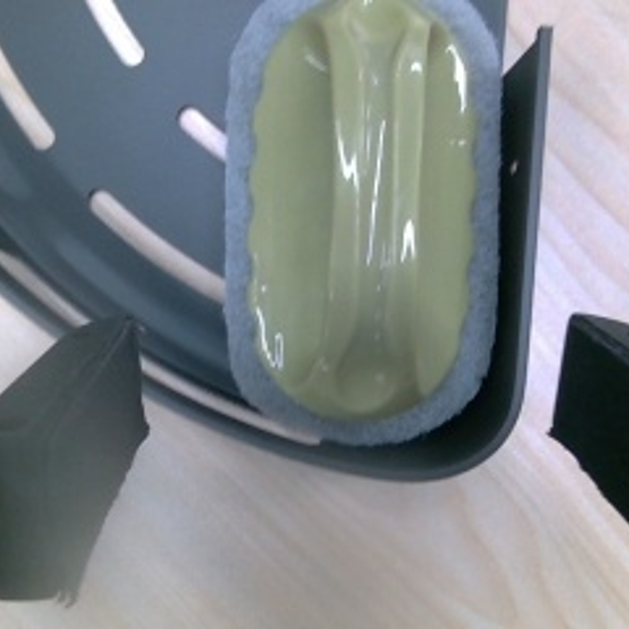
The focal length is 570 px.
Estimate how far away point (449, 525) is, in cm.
19.7
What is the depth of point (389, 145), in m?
0.141
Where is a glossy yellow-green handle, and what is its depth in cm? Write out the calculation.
Location: (362, 176)
Edges: (255, 209), (470, 209)
Size in pixels = 470 − 255 = 215 px
Actual size ≈ 5.7 cm
Depth = focal length × actual size ÷ size in pixels = 570 × 5.7 ÷ 215 = 15.1 cm
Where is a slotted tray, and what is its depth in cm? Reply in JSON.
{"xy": [87, 255], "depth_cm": 18.9}
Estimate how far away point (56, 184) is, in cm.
18.8
